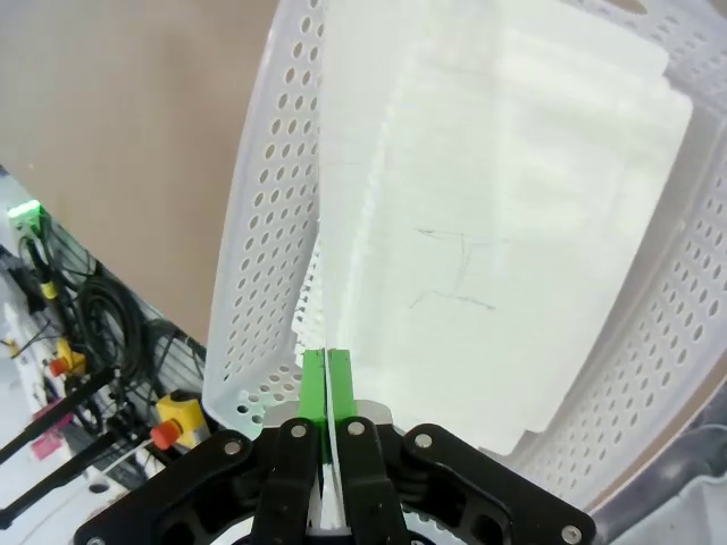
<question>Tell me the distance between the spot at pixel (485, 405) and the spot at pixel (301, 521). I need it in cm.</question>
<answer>19.4 centimetres.</answer>
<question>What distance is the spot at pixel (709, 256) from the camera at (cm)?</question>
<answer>13.1 centimetres.</answer>
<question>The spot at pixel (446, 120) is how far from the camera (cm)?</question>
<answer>19.5 centimetres.</answer>
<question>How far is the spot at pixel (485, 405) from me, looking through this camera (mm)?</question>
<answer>241 millimetres.</answer>
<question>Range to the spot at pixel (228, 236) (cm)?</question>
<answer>18.6 centimetres.</answer>
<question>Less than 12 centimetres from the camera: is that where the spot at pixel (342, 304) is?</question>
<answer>No.</answer>
